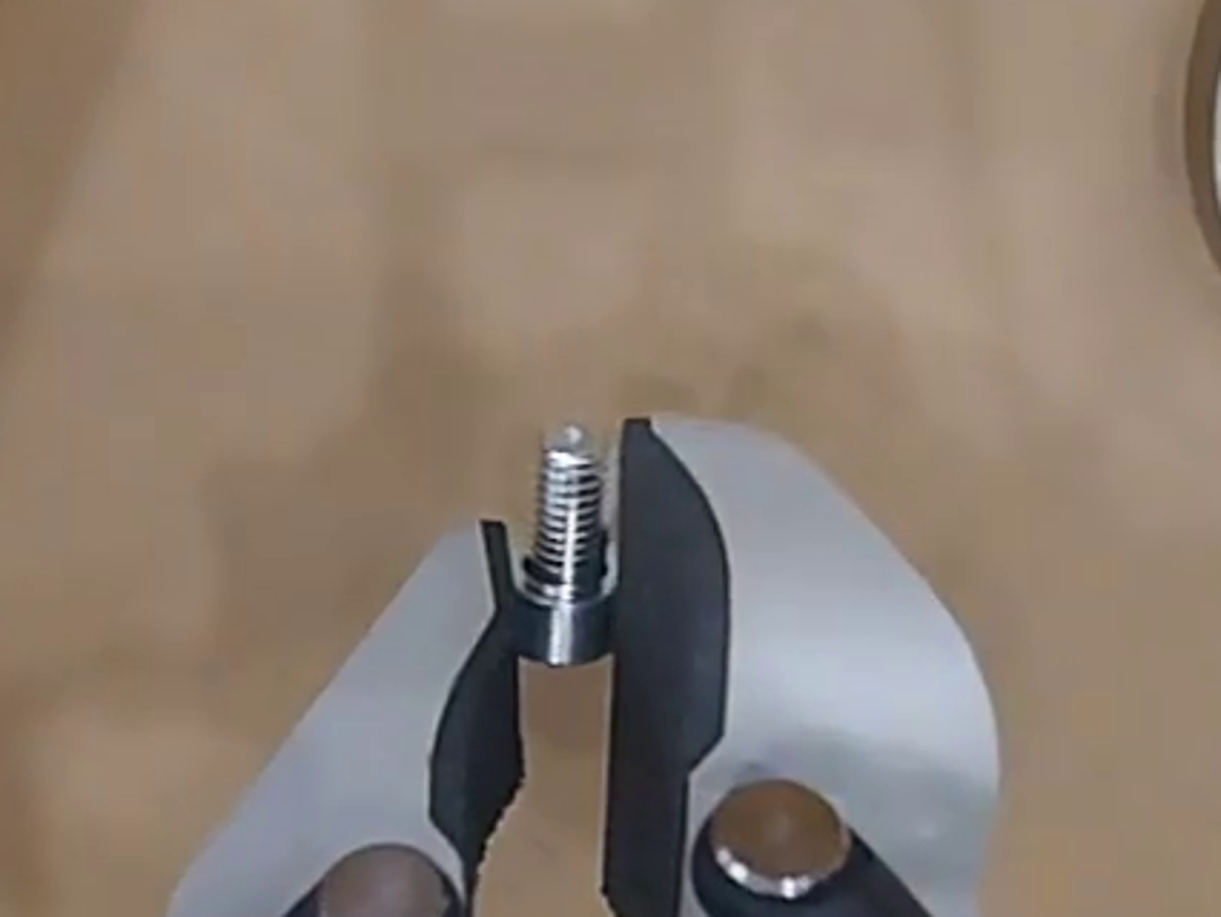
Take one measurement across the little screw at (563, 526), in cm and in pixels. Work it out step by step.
Physical size: about 2.1 cm
Opposite edges: (563, 428), (563, 669)
Apparent size = 669 - 428 = 241 px
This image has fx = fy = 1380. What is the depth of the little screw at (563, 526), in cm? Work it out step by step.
Distance from the camera = focal length * physical size / apparent size = 1380 * 2.1 / 241 = 12.0 cm
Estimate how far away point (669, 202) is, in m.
0.121
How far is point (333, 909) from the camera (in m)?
0.081
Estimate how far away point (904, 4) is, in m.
0.113
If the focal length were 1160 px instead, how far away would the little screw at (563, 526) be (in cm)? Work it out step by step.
Distance from the camera = focal length * physical size / apparent size = 1160 * 2.1 / 241 = 10.1 cm
